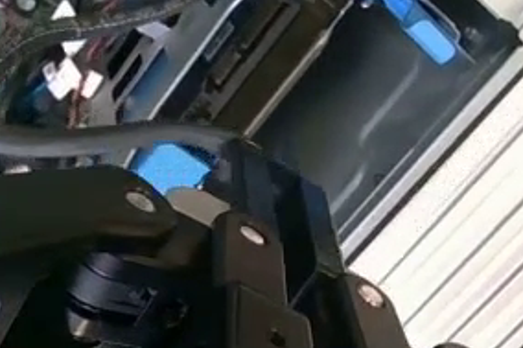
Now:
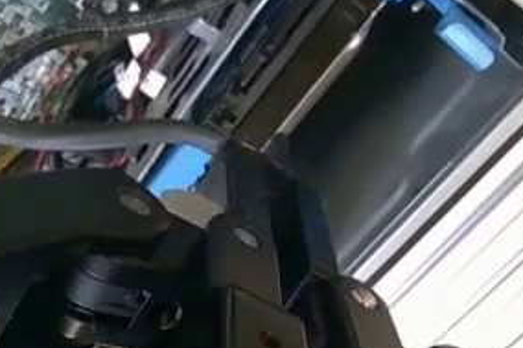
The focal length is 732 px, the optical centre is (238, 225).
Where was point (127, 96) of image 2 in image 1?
[60, 96]
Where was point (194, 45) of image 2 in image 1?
[135, 42]
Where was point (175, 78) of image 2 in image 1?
[115, 76]
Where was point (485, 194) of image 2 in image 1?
hidden
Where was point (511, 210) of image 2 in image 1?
hidden
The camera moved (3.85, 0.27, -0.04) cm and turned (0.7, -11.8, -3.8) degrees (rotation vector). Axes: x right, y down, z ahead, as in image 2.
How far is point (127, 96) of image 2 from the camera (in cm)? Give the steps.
Match in image 1: (60, 96)
Lens distortion: small
With the camera's turn undone = (60, 96) rotated by (-0.7, 11.8, 3.8) degrees = (223, 102)
Parallax in x = 223 - 127 = 96 px
Pixels from centre = 223 - 238 = -15 px
Depth = (focal length × move right - pixels from centre × move ahead) / parallax = (732 × 3.85 - (-15) × (-0.04)) / 96 = (2818.2 - 0.6) / 96 = 2817.6 / 96 = 29.3 cm
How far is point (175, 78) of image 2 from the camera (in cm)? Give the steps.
Match in image 1: (115, 76)
Lens distortion: small
With the camera's turn undone = (115, 76) rotated by (-0.7, 11.8, 3.8) degrees = (277, 84)
Parallax in x = 277 - 175 = 102 px
Pixels from centre = 277 - 238 = 39 px
Depth = (focal length × move right - pixels from centre × move ahead) / parallax = (732 × 3.85 - 39 × (-0.04)) / 102 = (2818.2 - (-1.56)) / 102 = 2819.76 / 102 = 27.6 cm
